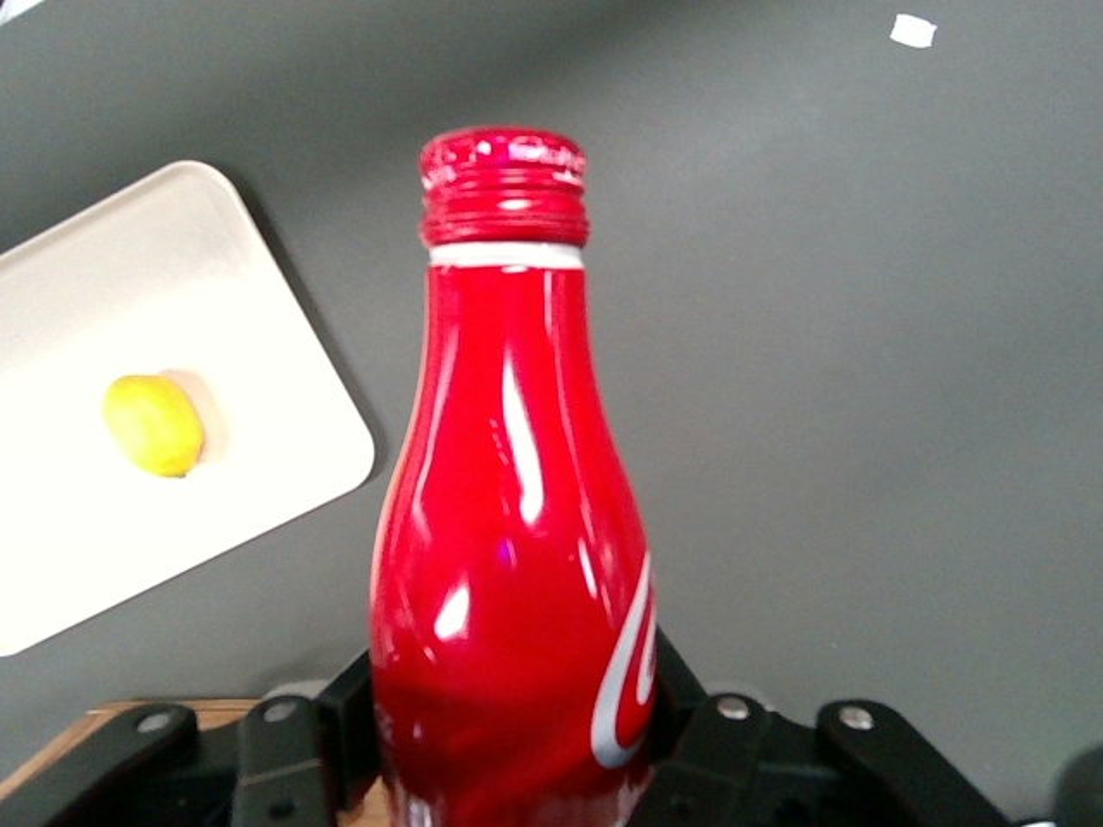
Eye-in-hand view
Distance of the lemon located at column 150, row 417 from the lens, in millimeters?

It's roughly 457 mm from the lens.

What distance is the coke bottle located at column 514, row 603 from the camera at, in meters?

Estimated at 0.101 m.

